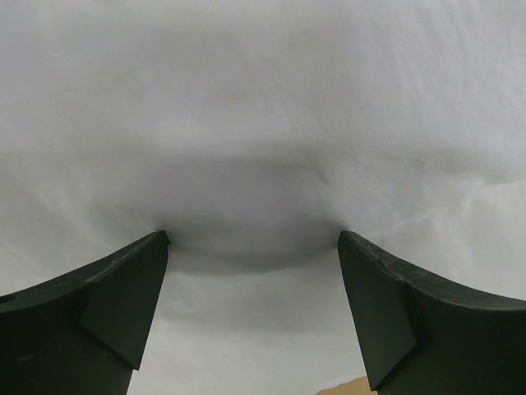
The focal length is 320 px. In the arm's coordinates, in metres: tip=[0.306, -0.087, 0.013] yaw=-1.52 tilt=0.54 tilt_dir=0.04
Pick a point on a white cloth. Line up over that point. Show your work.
White cloth: at (252, 127)
Spot straight below the gripper: (252, 237)
Error right in the image ≈ 0.002 m
Error up in the image ≈ 0.050 m
Image right, in the arm's axes = (cos(yaw), sin(yaw)) = (cos(-1.52), sin(-1.52)) = (0.051, -0.999)
Image up, in the arm's axes = (-sin(yaw), cos(yaw)) = (0.999, 0.051)
Move = error right × image right + error up × image up = 0.002 × (0.051, -0.999) + 0.050 × (0.999, 0.051) = (0.050, 0.001) m
New position = tip + move = (0.306, -0.087) + (0.050, 0.001) = (0.356, -0.086) m
Distance to move = √(0.050² + 0.001²) = 0.050 m
Lined up already (within 0.02 m)? 0.050 ≥ 0.02, so no
